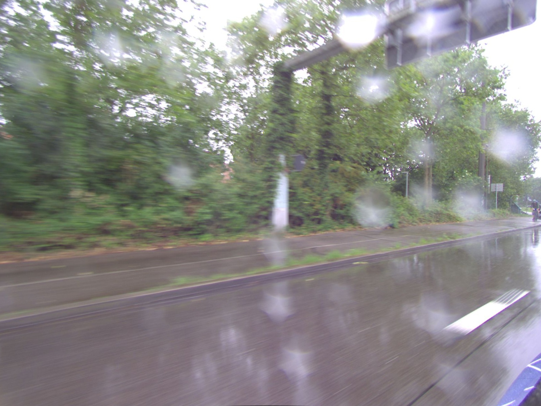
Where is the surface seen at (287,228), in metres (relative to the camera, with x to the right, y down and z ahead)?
(0.63, 0.93, 12.73)

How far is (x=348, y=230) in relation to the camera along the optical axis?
14.2 meters

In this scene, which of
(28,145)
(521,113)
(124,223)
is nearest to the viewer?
(124,223)

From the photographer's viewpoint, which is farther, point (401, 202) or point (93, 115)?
point (401, 202)

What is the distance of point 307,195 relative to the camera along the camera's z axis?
15060 mm

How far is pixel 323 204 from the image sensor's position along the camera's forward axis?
15.2 metres

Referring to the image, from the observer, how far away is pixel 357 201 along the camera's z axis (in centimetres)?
1551

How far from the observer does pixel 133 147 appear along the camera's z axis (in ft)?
33.4

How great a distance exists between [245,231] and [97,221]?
468 centimetres

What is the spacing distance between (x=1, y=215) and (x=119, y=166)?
304cm

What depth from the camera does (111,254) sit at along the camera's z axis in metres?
8.07

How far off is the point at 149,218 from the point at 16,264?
306cm

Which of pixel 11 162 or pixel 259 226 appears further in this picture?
pixel 259 226

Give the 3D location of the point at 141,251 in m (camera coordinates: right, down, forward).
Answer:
(-3.22, 1.17, 8.40)

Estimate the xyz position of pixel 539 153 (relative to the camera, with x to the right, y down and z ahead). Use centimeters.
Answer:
(3160, -560, 3949)

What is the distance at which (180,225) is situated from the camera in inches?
384

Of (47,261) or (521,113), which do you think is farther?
(521,113)

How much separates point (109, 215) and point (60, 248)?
1402 mm

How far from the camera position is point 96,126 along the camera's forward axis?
10.0 metres

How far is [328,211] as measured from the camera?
15.2 meters

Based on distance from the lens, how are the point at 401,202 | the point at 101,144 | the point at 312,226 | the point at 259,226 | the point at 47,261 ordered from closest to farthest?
1. the point at 47,261
2. the point at 101,144
3. the point at 259,226
4. the point at 312,226
5. the point at 401,202

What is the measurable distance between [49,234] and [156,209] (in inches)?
109

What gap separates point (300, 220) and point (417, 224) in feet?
26.8
